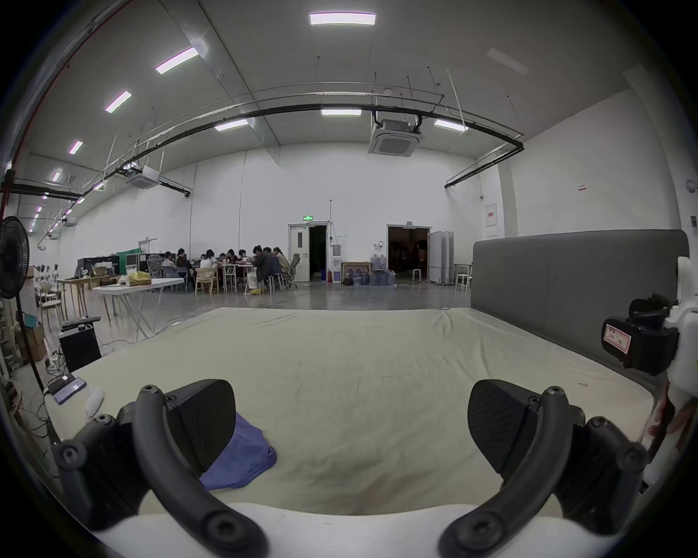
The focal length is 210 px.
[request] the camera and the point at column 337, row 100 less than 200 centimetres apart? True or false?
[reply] false
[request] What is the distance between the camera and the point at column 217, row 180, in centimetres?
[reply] Roughly 663.8 centimetres.
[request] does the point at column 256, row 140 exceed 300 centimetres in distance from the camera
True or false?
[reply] true
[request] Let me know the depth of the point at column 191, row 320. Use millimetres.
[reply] Roughly 1039 millimetres.
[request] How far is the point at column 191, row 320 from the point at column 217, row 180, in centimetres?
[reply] That's roughly 827.5 centimetres.
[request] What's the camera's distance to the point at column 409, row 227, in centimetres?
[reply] Its depth is about 728.0 centimetres.
